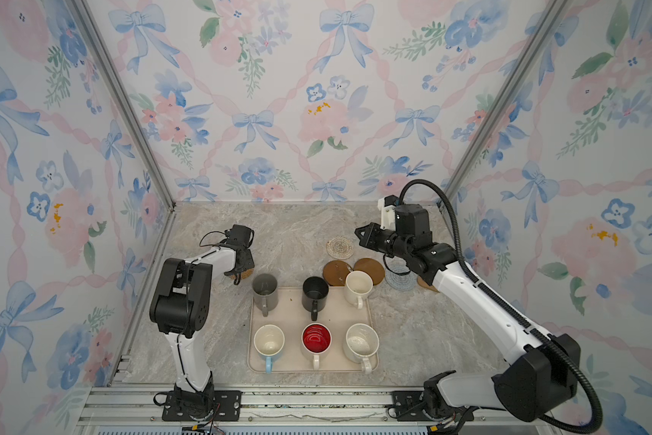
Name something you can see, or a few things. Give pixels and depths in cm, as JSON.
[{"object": "grey mug", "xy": [264, 285], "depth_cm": 88.3}, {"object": "white mug blue handle", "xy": [269, 340], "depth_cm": 84.4}, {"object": "red inside white mug", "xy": [316, 337], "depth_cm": 85.4}, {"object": "white mug", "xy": [361, 340], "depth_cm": 85.3}, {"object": "beige serving tray", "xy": [338, 314], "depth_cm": 91.8}]
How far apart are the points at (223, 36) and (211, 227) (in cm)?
65.0
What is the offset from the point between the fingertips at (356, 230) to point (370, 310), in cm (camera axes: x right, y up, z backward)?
7.2, -25.5, -11.0
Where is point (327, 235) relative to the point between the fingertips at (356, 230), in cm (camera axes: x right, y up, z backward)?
-3.7, -1.5, -32.3
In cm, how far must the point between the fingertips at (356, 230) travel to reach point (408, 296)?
34.0
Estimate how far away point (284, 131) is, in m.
1.015
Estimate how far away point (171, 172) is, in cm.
113.9
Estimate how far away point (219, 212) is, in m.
1.199
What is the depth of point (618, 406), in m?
0.591
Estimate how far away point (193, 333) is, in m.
0.547
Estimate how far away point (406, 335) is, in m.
0.880
